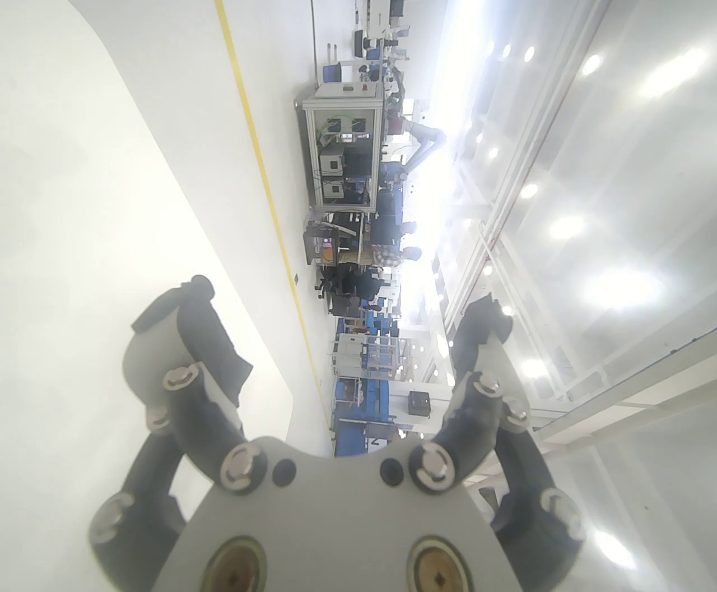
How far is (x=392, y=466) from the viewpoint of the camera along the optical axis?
6.3cm

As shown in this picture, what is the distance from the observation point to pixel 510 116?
5.091 meters

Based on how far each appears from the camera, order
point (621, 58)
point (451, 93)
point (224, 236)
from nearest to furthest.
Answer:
1. point (224, 236)
2. point (621, 58)
3. point (451, 93)

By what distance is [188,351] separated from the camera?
3.26 inches

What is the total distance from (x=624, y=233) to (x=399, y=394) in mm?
5318

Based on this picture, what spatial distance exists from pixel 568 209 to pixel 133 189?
577.3cm

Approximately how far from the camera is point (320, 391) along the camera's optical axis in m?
4.893

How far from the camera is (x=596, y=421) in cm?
377.6

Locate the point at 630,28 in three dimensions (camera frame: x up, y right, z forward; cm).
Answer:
(363.0, 390.7, 340.9)

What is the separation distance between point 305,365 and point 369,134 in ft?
10.124

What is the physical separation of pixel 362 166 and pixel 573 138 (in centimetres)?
384.8

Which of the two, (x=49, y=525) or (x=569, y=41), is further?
(x=569, y=41)

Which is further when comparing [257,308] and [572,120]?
[572,120]

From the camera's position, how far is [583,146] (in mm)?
3996

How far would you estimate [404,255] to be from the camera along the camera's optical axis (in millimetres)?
4019

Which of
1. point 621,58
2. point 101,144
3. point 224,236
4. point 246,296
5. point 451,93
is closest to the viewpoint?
point 101,144

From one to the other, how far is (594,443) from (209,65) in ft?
20.967

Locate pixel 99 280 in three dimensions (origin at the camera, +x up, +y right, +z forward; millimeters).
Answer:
(14, -236, 241)

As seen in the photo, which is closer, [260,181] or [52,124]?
[52,124]

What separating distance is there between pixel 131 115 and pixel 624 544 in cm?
614.3

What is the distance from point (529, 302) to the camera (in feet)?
16.254

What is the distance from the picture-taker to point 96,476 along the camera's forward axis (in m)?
0.248

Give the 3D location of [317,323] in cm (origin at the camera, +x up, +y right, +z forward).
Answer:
(-50.4, -47.7, 431.6)
